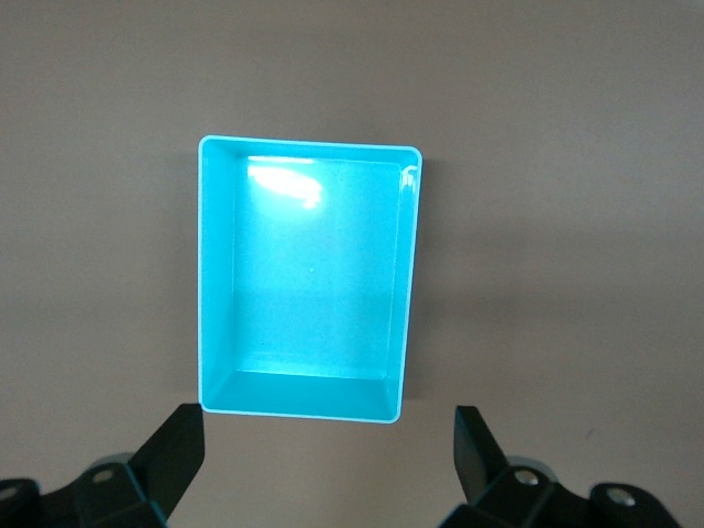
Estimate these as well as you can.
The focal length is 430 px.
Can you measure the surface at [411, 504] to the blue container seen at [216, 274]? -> 449 millimeters.
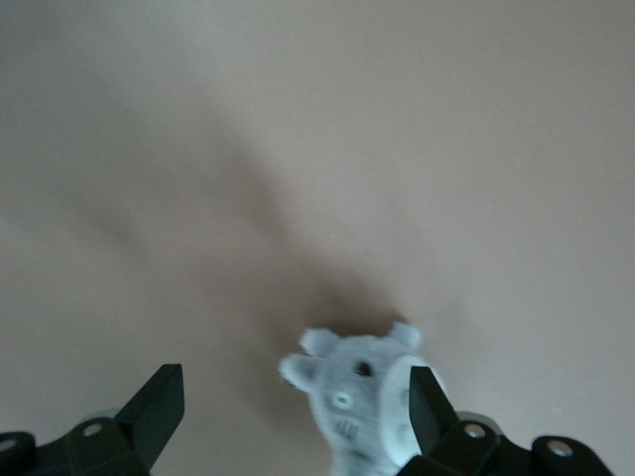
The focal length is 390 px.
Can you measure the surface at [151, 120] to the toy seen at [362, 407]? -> 196 millimeters.
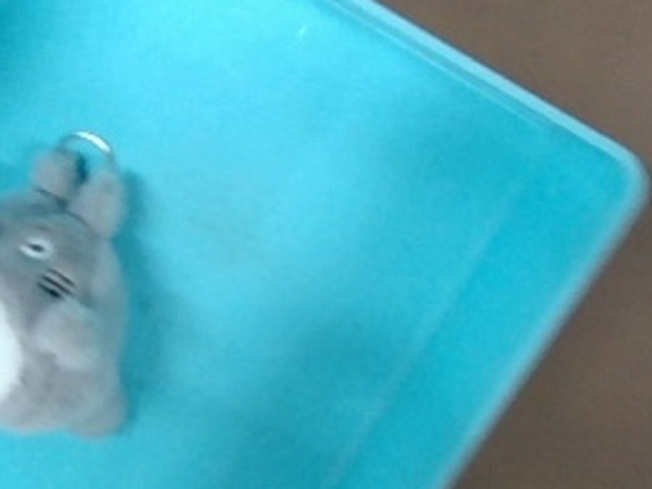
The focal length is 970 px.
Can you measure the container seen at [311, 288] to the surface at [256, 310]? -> 26 millimeters.
